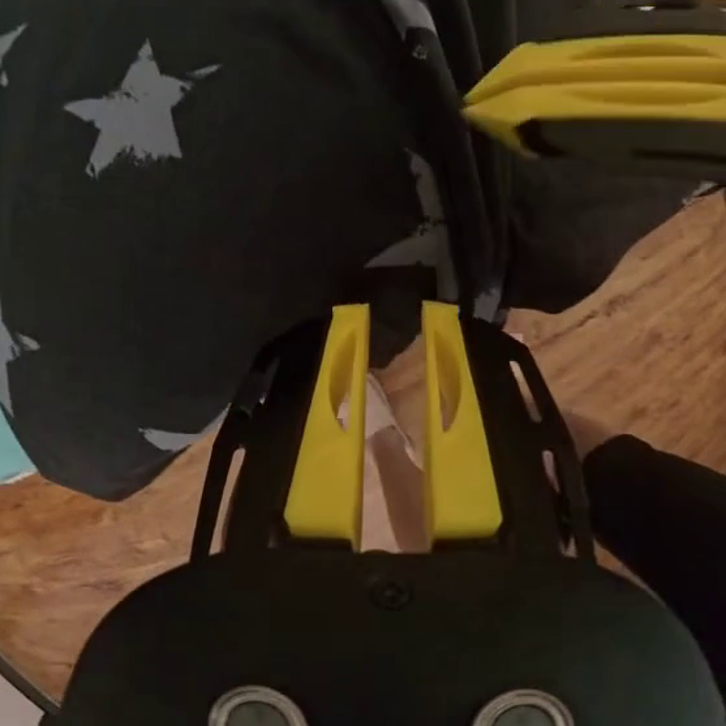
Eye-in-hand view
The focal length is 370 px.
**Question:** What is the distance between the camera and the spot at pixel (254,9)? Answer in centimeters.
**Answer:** 14.5cm.

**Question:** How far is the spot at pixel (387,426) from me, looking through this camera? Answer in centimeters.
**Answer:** 82.5cm.

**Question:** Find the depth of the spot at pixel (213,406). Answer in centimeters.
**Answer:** 19.9cm.

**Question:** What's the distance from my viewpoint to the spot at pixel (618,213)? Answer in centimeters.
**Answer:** 18.2cm.

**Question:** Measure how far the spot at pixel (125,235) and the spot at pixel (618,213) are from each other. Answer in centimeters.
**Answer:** 28.8cm.

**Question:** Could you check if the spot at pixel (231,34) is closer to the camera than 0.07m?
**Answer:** No.

